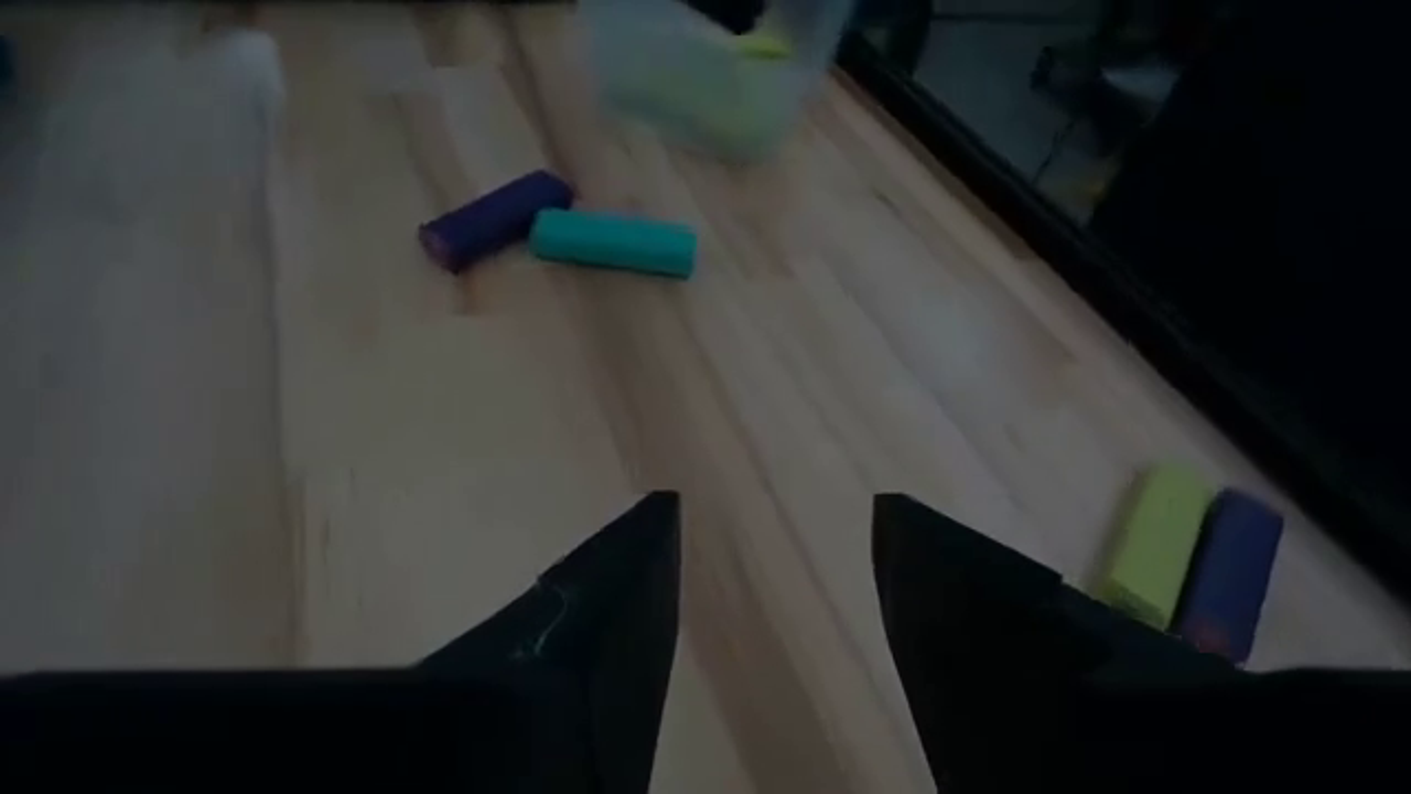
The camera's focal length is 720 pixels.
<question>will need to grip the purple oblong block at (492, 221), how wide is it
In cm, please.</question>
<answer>2.7</answer>
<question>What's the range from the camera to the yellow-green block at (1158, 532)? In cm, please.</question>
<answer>26.7</answer>
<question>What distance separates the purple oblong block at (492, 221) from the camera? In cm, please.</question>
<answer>32.9</answer>
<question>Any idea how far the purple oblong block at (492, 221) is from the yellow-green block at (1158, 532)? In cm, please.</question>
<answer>30.7</answer>
